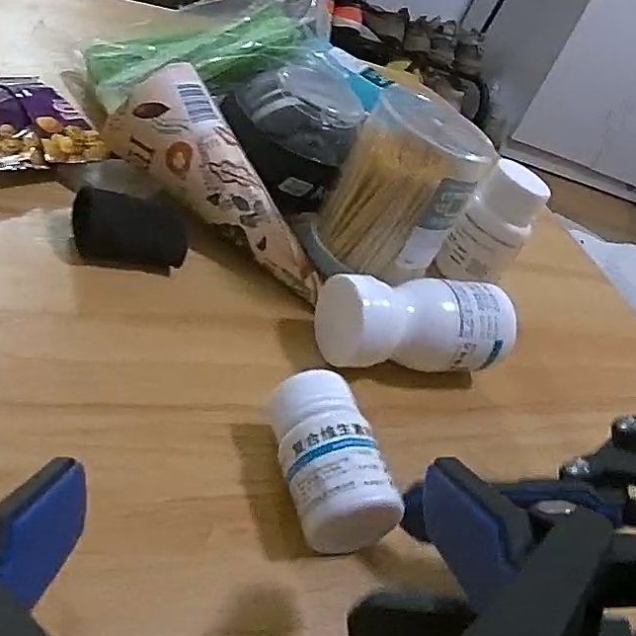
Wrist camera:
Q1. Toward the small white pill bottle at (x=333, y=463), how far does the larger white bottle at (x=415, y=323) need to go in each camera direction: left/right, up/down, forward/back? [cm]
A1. 3.4 cm to the left; 3.5 cm down; 5.9 cm back.

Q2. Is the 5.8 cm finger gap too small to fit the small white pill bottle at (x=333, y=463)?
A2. Nope.

